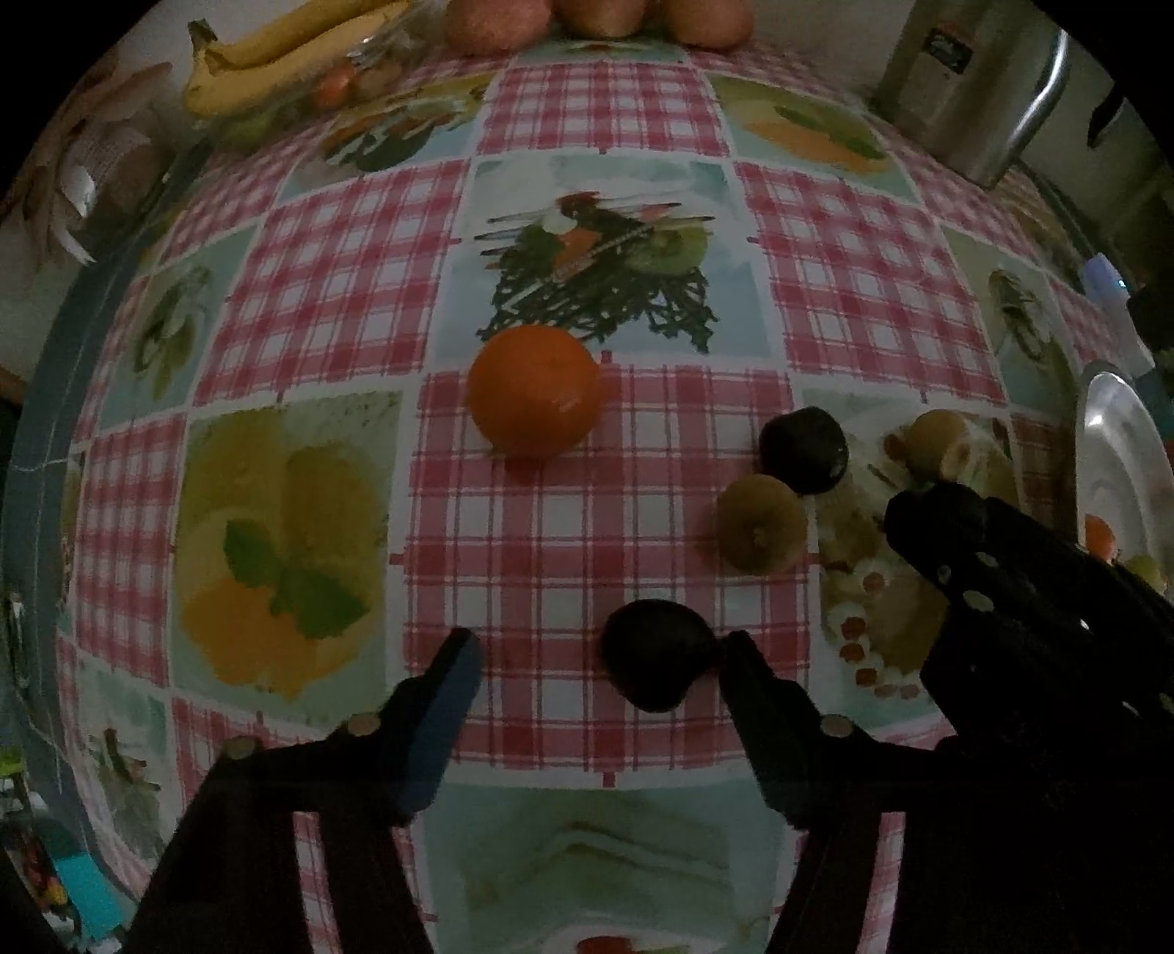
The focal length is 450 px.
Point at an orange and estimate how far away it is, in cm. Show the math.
Position in the image: (536, 395)
Endpoints: (468, 392), (601, 392)
Apparent span = 601 - 468 = 133 px
True span: about 3.5 cm
Distance from the camera = focal length * true span / apparent span = 450 * 3.5 / 133 = 11.8 cm
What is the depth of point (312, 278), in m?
0.151
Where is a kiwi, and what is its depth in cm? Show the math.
Position in the image: (760, 511)
Endpoints: (761, 474), (761, 574)
Apparent span = 574 - 474 = 100 px
True span: about 2.6 cm
Distance from the camera = focal length * true span / apparent span = 450 * 2.6 / 100 = 11.7 cm
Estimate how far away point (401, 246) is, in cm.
15.2
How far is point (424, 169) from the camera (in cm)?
16.1
